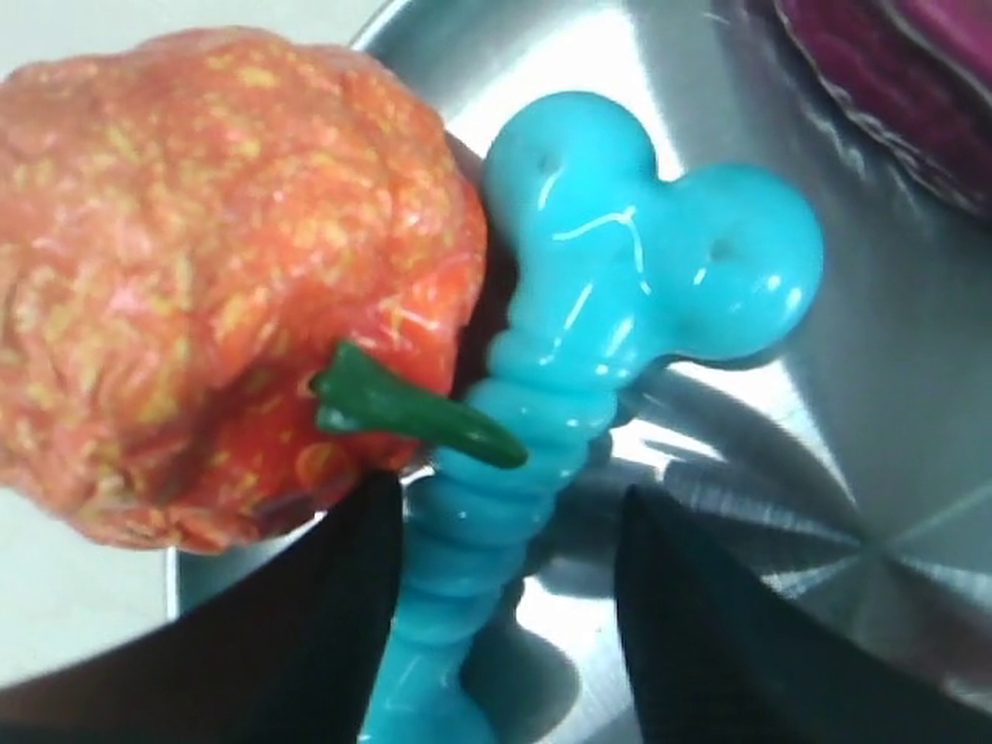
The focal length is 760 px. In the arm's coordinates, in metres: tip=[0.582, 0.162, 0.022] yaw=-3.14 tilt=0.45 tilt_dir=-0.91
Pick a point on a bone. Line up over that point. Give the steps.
Bone: pixel (541, 403)
Where the gripper would land: (504, 557)
Offset right in the picture ≈ 0.007 m
Offset up in the picture ≈ 0.025 m
Picture right, in the arm's axes = (cos(yaw), sin(yaw)) = (cos(-3.14), sin(-3.14)) = (-1.000, -0.002)
Picture up, in the arm's axes = (-sin(yaw), cos(yaw)) = (0.002, -1.000)
Move = offset right * picture right + offset up * picture up = 0.007 * (-1.000, -0.002) + 0.025 * (0.002, -1.000) = (-0.007, -0.025) m
New position = tip + move = (0.582, 0.162) + (-0.007, -0.025) = (0.575, 0.137) m
Distance to move = sqrt((-0.007)^2 + (-0.025)^2) = 0.026 m
Lined up already (within 0.02 m)? 0.026 >= 0.02, so no
